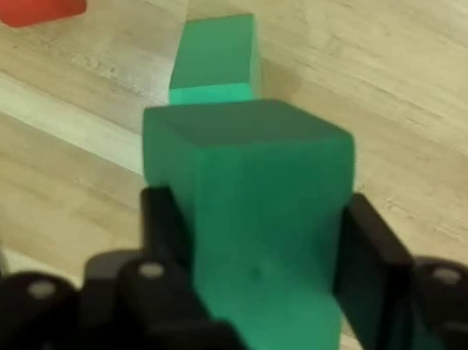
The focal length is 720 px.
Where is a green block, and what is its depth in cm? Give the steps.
Position in the image: (217, 55)
Edges: (175, 61), (258, 57)
Apparent span = sqrt((258 - 175)^2 + (61 - 57)^2) = 83 px
Actual span ≈ 3.9 cm
Depth = focal length * actual span / apparent span = 720 * 3.9 / 83 = 33.8 cm
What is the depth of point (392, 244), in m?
0.142
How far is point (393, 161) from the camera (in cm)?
40.9
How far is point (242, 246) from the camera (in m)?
0.153
